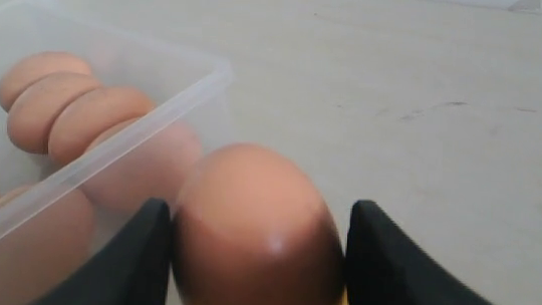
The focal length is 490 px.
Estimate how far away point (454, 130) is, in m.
0.253
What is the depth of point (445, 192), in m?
0.218
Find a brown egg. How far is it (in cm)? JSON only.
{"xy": [258, 257], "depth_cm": 9.9}
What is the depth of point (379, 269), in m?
0.095
